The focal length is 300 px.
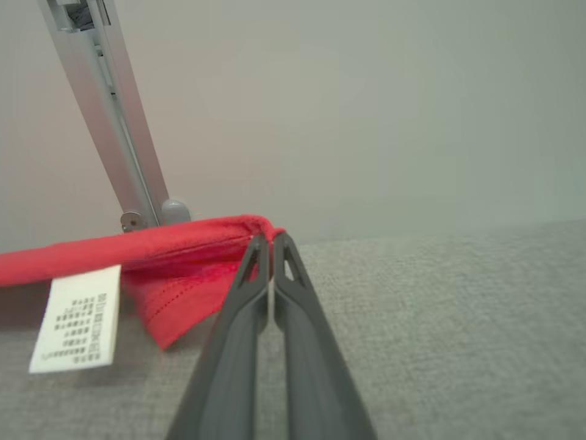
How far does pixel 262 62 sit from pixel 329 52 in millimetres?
77

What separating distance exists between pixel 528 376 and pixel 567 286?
0.215ft

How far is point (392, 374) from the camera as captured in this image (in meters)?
0.11

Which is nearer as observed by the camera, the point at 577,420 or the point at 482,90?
the point at 577,420

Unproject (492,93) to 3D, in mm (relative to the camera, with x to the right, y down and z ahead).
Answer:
(253, -161, 405)

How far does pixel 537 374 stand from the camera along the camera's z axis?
0.11 m

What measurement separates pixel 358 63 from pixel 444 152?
18.3 cm

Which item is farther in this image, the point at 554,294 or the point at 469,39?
the point at 469,39

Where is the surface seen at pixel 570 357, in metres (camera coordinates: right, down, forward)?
(0.101, 0.050, 0.117)

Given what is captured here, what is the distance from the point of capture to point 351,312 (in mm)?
136

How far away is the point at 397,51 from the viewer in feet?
1.18

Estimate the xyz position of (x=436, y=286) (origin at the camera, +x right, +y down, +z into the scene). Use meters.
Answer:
(0.067, 0.032, 0.150)

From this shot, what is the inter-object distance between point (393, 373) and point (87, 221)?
0.46m

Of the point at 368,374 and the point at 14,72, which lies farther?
the point at 14,72

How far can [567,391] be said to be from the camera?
0.351 ft

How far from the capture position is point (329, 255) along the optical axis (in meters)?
0.18

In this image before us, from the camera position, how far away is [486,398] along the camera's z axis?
104mm

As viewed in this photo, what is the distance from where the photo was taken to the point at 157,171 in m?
0.41

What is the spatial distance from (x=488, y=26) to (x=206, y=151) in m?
0.36

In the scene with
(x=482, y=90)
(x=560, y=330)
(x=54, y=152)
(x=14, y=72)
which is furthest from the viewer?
(x=482, y=90)

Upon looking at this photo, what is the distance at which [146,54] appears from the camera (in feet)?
1.06

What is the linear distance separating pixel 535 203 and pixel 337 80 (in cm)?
38.9

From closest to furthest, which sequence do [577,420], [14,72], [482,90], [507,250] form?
[577,420]
[507,250]
[14,72]
[482,90]
